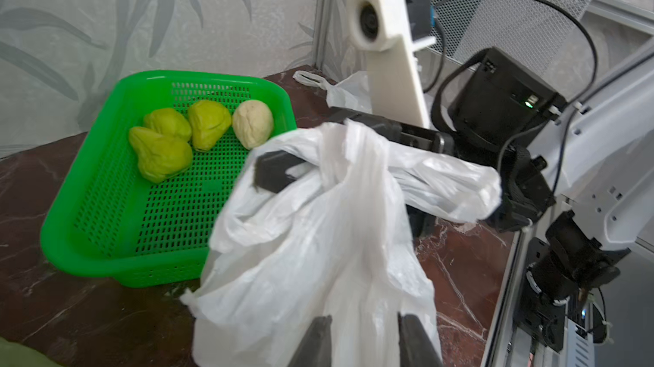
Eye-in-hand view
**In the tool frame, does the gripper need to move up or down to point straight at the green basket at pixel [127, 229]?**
down

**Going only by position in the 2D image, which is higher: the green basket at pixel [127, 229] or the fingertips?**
the green basket at pixel [127, 229]

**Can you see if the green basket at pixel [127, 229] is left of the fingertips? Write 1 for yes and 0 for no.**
1

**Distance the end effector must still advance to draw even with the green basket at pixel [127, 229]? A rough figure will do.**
25cm

